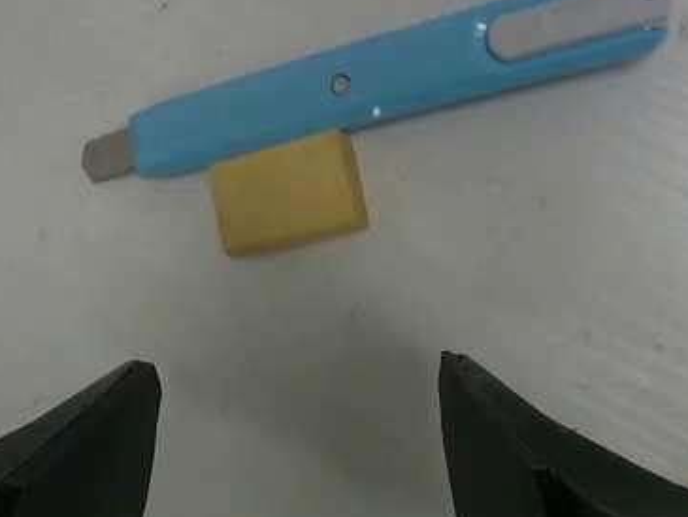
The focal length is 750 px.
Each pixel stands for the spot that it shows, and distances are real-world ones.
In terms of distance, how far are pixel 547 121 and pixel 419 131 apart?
0.028 meters

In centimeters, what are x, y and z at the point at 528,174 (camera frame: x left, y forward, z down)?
(-4.0, 16.2, -1.8)

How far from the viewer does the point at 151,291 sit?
190 millimetres

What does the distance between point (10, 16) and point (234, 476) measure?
13.9cm

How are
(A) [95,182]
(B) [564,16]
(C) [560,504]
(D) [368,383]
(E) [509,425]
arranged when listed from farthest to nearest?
(A) [95,182], (D) [368,383], (B) [564,16], (E) [509,425], (C) [560,504]

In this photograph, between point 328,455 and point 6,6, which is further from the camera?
point 6,6

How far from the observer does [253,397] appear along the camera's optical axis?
182 mm

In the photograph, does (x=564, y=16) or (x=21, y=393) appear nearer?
(x=564, y=16)

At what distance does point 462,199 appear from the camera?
0.546 feet

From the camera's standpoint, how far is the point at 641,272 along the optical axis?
0.510 feet

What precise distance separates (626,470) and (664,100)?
9.3 cm

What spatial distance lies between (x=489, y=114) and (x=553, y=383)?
0.060 meters

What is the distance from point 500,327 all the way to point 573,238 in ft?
0.081

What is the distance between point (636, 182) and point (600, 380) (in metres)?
0.042

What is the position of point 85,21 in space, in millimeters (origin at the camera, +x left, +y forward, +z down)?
(68, 196, -63)

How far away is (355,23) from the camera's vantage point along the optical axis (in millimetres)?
174

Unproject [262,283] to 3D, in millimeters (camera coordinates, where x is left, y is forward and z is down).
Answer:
(20, 181, 6)

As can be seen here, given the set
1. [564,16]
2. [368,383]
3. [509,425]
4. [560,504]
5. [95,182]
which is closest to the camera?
[560,504]

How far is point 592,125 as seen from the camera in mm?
158

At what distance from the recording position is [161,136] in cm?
18.2

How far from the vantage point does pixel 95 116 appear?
19.5 centimetres

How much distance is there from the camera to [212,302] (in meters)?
0.185

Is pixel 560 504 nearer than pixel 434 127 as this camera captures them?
Yes
